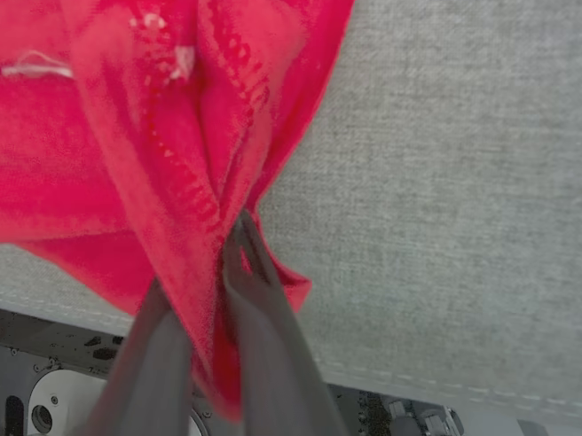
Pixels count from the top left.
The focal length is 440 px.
How far away from the viewer does the spot at pixel (x=319, y=284) sit?
A) 18.8cm B) 8.4cm C) 12.6cm
=> C
How far is the spot at pixel (x=441, y=81) away from the spot at pixel (x=452, y=260)?
A) 2.5cm B) 4.4cm
=> B
From where this photo was taken, how far away is the spot at pixel (x=441, y=81)?
A) 11.0cm B) 15.8cm C) 5.3cm D) 7.7cm
=> A
What's the distance from my viewpoint to the spot at pixel (x=19, y=102)?
A) 11.1cm B) 6.1cm
=> A
Quick one: depth of the spot at pixel (x=581, y=323)?
A) 12.0cm B) 5.6cm C) 3.8cm D) 8.2cm
=> A
I want to know how far the spot at pixel (x=319, y=284) is from the spot at pixel (x=373, y=299).
A) 1.4cm B) 2.8cm
=> A
What distance separates the spot at pixel (x=452, y=260) from the camera?
A) 6.7cm B) 21.2cm C) 37.6cm D) 11.9cm
=> D
Looking at this photo, what's the depth of the spot at pixel (x=343, y=76)?
A) 19.1cm B) 11.2cm
=> B
